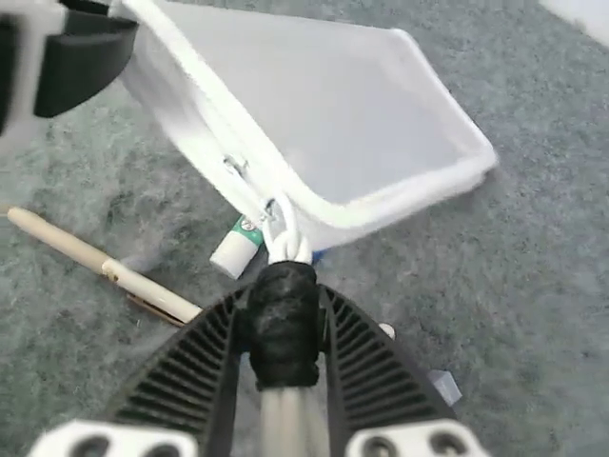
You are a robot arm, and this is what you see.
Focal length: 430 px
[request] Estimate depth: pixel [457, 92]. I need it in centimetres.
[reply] It's 32.7 centimeters away.
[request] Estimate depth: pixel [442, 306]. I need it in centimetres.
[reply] It's 27.0 centimeters away.
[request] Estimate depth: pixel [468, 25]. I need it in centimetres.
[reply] It's 35.1 centimeters away.
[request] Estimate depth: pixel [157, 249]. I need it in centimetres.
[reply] It's 25.6 centimeters away.
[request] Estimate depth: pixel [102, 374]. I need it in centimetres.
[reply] It's 23.1 centimeters away.
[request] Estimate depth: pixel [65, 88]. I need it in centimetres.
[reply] It's 11.6 centimeters away.
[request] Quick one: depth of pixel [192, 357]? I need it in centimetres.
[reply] That's 9.6 centimeters.
